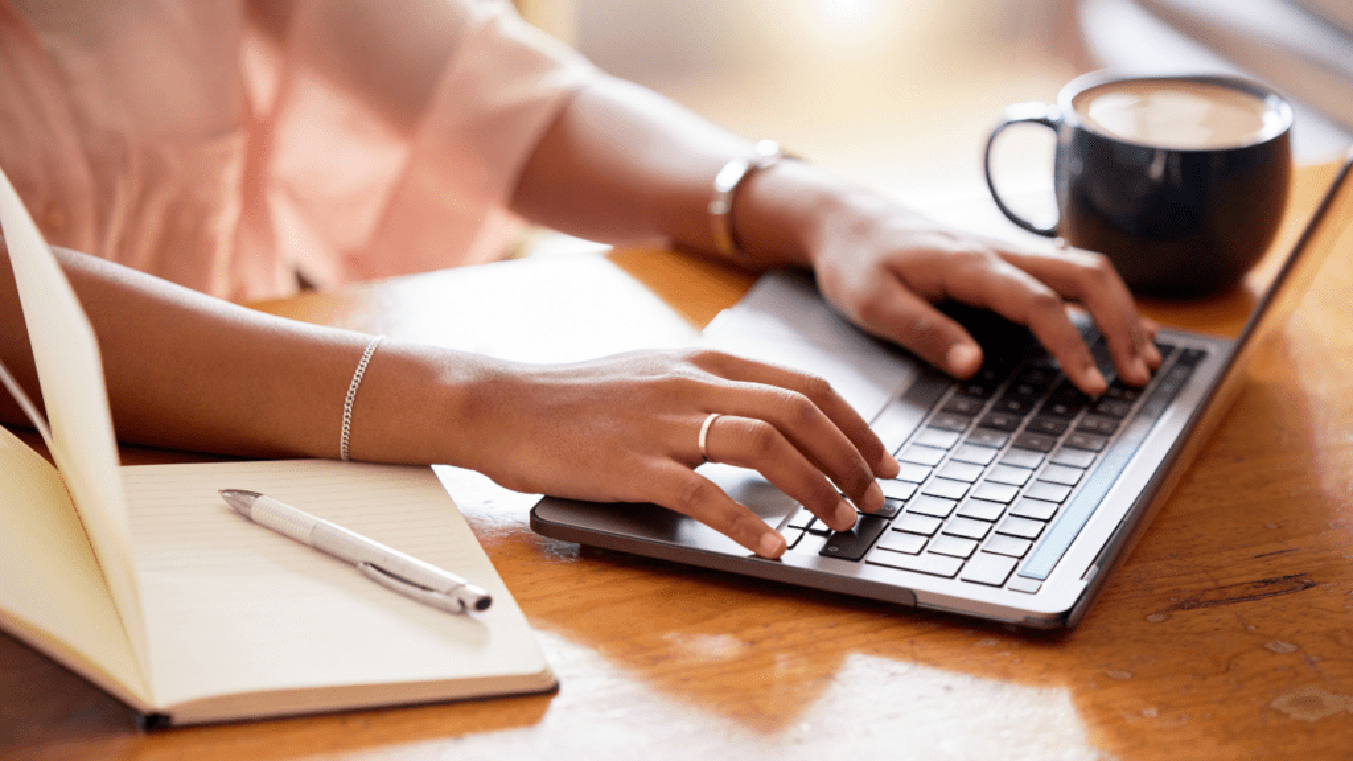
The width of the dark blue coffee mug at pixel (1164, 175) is 5.5 inches.
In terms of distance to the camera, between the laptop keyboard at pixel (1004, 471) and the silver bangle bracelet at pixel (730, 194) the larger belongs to the silver bangle bracelet.
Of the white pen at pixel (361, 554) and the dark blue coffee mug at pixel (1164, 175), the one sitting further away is the dark blue coffee mug.
